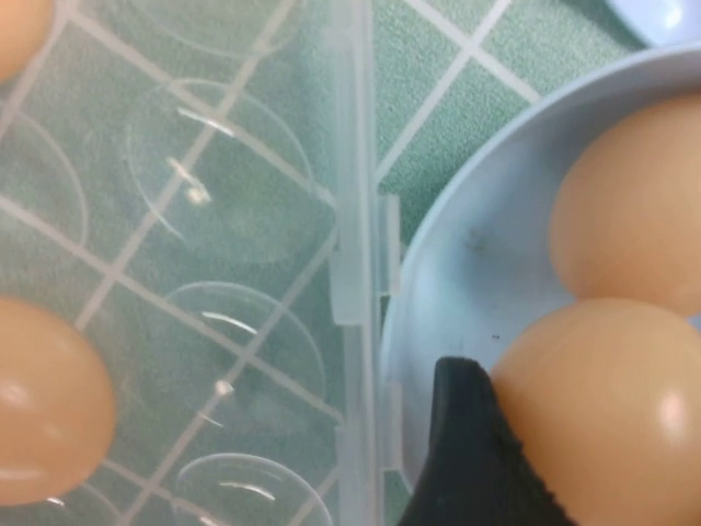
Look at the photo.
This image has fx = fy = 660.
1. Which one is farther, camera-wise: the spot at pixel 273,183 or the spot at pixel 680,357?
Probably the spot at pixel 273,183.
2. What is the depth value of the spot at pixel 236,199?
I'd say 6.8 inches.
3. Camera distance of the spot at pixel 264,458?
Approximately 7.5 inches.
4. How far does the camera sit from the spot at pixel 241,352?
About 7.2 inches.
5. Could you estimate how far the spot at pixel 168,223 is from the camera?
It's roughly 6.9 inches from the lens.
